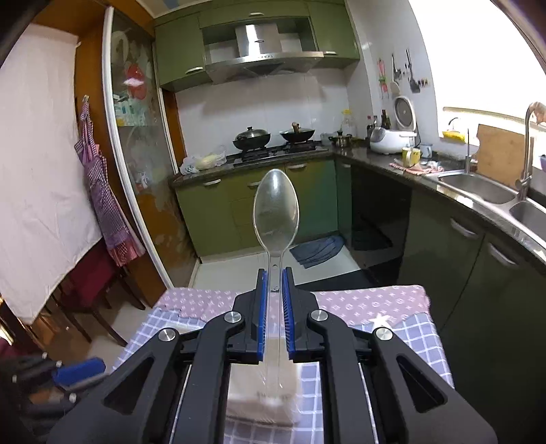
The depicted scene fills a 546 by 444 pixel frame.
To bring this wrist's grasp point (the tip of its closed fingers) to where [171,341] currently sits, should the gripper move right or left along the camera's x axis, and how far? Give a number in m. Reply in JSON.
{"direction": "left", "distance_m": 0.037}

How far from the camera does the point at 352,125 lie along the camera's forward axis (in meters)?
1.847

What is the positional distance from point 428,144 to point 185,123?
2.076m

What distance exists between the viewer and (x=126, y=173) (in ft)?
2.917

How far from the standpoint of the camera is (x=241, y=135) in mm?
1593

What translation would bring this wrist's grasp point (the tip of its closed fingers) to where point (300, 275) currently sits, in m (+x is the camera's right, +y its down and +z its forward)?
(0.221, 0.340, 1.420)

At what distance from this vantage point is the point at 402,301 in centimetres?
33.3

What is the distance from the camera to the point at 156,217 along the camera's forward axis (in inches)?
48.50

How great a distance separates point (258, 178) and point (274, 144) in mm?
612

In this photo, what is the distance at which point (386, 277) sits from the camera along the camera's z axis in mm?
1086

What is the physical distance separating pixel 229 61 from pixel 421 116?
4.770 feet

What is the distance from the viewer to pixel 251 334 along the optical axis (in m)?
0.072

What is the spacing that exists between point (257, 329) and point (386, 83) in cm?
192.1

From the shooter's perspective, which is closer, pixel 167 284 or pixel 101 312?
pixel 167 284

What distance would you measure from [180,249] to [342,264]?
126.7 centimetres

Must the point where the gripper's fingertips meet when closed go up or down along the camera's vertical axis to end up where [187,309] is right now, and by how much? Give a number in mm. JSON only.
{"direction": "down", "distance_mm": 151}

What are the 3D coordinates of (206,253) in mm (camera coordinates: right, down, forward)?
(-583, 249, 1823)

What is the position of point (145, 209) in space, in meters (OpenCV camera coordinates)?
(-0.764, -0.099, 1.109)

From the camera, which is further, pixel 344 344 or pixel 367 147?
pixel 367 147

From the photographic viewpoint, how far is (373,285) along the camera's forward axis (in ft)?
4.219

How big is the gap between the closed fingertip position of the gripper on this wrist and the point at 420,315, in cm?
34.0

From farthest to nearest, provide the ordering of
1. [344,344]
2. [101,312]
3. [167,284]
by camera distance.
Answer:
[101,312] → [167,284] → [344,344]

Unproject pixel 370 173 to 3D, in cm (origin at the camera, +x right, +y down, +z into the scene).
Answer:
(55.1, -28.9, 104.9)

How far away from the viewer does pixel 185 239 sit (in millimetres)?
1666

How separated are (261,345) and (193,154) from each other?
7.003ft

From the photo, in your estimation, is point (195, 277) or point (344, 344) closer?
point (344, 344)

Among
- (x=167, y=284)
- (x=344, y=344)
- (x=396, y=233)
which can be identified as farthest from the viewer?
(x=167, y=284)
